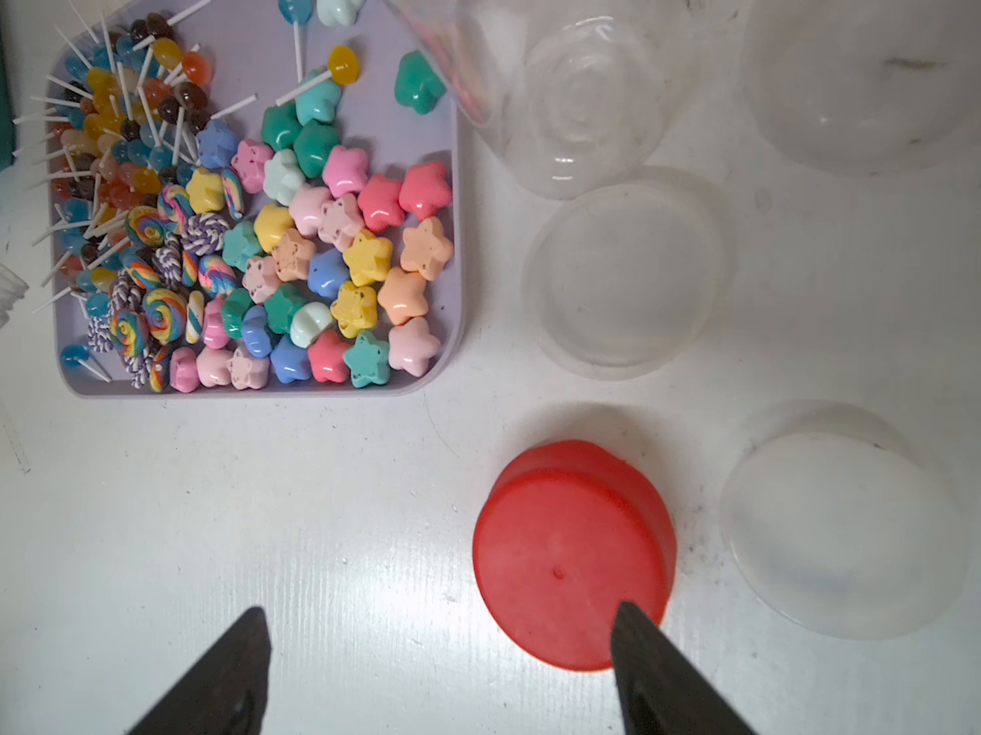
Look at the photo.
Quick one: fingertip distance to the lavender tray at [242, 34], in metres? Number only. 0.289
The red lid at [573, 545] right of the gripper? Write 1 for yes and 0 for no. 1
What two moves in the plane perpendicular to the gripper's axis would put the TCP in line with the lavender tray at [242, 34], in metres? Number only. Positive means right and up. -0.105, 0.140
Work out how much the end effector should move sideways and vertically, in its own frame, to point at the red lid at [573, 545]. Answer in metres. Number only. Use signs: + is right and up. 0.047, -0.022
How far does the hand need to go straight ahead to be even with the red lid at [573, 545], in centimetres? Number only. 4.6
